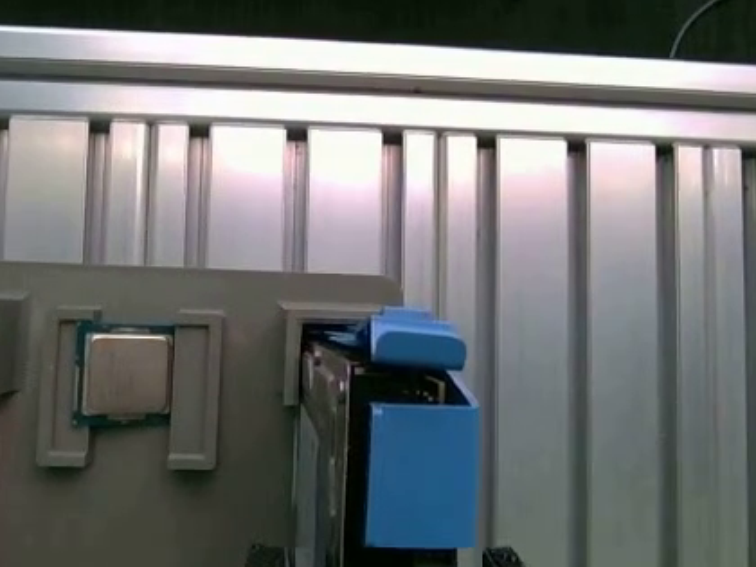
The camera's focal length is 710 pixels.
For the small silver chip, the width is three centimetres.
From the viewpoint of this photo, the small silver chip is twenty-six centimetres away.
